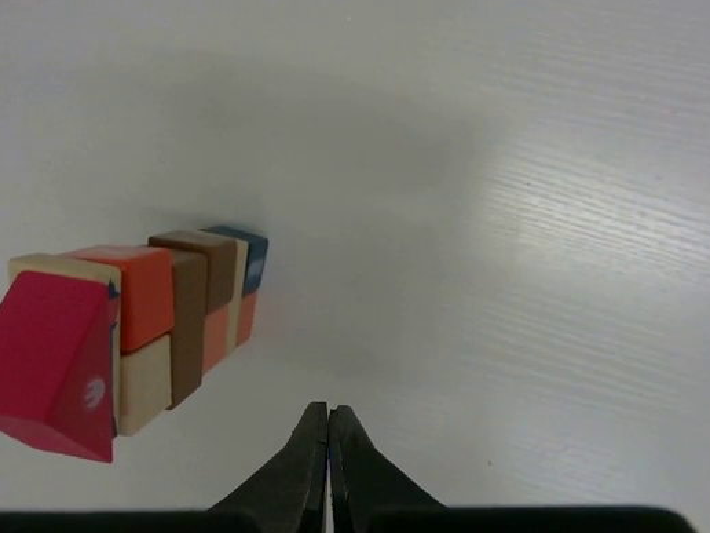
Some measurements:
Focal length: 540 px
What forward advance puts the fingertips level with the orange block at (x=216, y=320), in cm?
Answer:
Roughly 8.6 cm.
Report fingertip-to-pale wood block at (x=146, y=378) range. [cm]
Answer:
Roughly 7.8 cm.
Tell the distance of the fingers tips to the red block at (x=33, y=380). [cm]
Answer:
Roughly 7.8 cm.
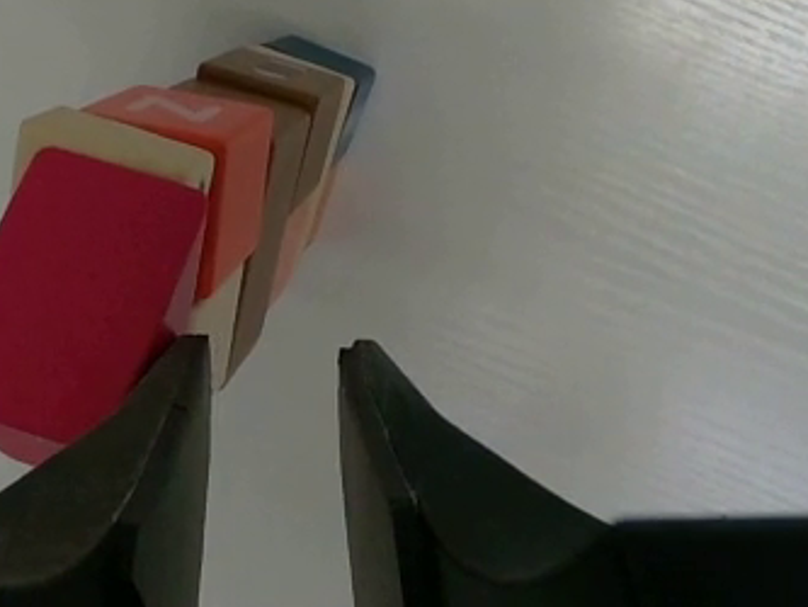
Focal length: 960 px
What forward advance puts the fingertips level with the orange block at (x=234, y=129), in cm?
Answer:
Roughly 4.1 cm.
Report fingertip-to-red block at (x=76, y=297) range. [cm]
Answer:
Roughly 3.2 cm.
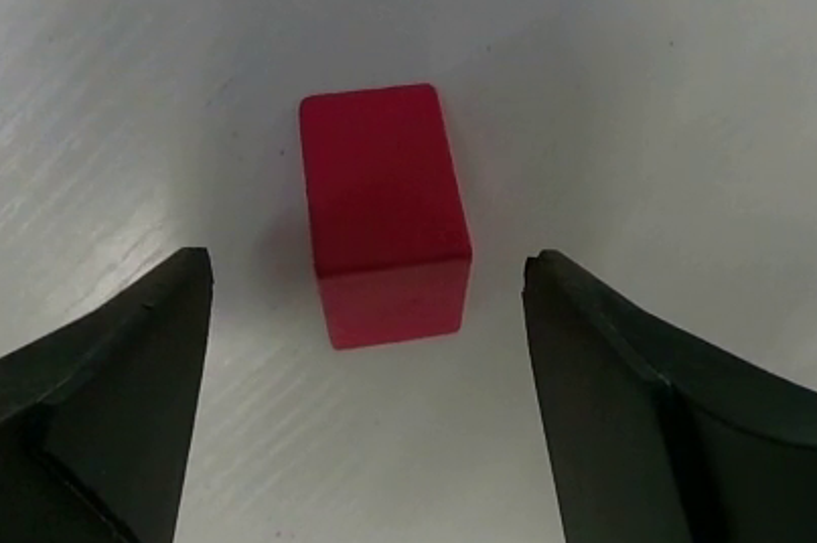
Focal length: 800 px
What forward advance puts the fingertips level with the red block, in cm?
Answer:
Roughly 0.7 cm.
